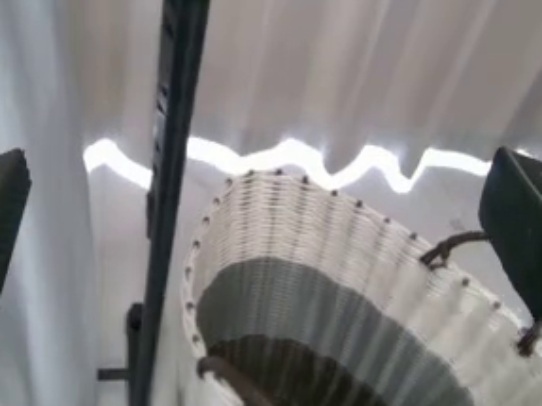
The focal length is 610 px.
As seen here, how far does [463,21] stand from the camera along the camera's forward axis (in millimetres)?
1258

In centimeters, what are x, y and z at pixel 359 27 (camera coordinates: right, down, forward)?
(17.3, -35.2, 123.0)

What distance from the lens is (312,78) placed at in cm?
130.8

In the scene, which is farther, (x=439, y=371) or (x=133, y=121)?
(x=133, y=121)

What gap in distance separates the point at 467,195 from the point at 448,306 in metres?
0.843

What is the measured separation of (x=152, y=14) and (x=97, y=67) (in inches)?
6.71

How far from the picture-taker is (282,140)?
142.7cm

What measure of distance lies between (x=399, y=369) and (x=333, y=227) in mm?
225

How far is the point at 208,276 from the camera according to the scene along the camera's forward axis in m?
0.772

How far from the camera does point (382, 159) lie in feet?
5.023

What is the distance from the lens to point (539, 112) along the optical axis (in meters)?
1.497

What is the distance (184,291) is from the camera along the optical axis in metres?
0.599

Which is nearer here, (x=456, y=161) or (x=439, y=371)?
(x=439, y=371)

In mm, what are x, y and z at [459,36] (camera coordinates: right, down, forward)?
(383, -343, 1286)

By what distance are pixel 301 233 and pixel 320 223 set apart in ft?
0.111

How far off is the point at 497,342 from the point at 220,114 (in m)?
0.813

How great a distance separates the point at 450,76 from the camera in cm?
136.3

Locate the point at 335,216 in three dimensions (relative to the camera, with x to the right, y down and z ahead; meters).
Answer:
(0.078, 0.015, 0.788)

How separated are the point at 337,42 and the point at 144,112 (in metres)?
0.432

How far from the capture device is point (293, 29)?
47.56 inches

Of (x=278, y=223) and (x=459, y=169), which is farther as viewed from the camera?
(x=459, y=169)
